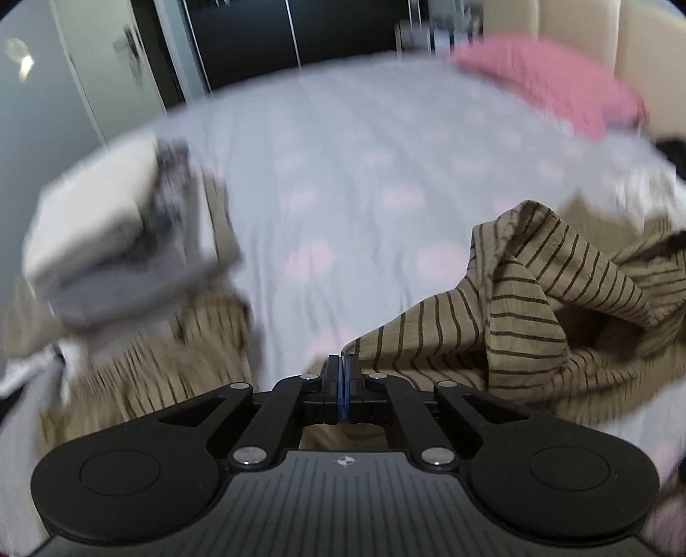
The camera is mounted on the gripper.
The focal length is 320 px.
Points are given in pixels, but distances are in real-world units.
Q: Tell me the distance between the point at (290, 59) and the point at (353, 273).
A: The distance is about 72.4 in.
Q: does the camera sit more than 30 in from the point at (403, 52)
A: yes
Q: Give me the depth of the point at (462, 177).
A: It's roughly 19.9 in from the lens.
